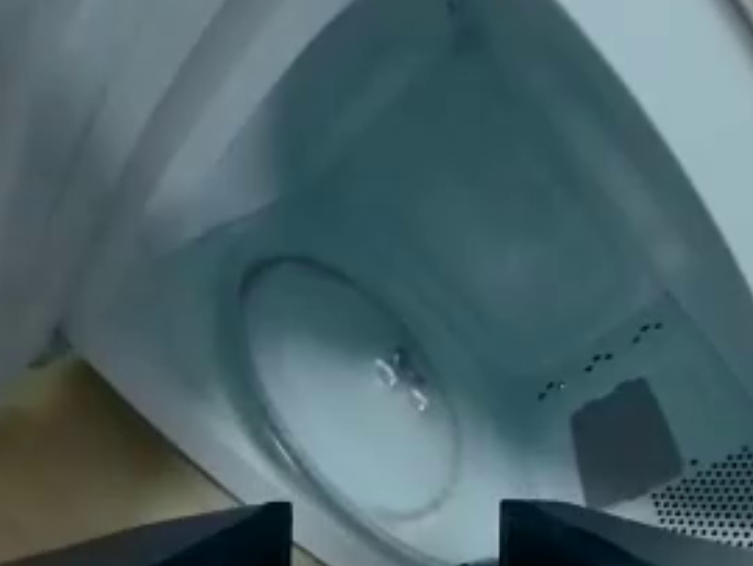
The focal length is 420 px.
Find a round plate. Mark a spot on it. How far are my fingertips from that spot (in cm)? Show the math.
Where the fingertips would meet: at (432, 496), depth: about 11.0 cm
Round plate: at (344, 402), depth: about 23.6 cm
Forward = object depth - fingertip depth = 23.6 - 11.0 = 12.6 cm
Right of the fingertips: about -4.2 cm
Down from the fingertips: about 0.4 cm
Straight-line distance = sqrt(forward^2 + right^2 + down^2) = sqrt(12.6^2 + (-4.2)^2 + 0.4^2) = 13.3 cm
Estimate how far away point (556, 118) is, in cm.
29.7
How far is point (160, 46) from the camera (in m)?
0.071
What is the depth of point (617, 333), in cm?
36.4
